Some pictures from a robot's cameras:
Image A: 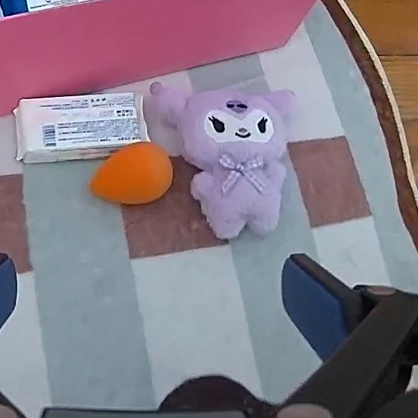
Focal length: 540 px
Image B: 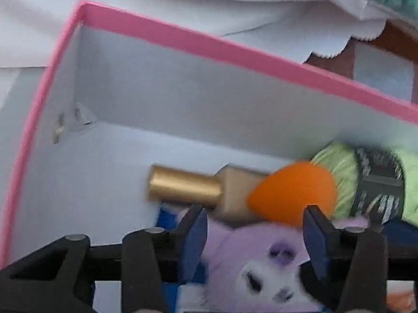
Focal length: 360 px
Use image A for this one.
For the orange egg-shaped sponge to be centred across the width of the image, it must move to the right.
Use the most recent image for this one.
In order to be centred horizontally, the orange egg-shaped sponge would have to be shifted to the left.
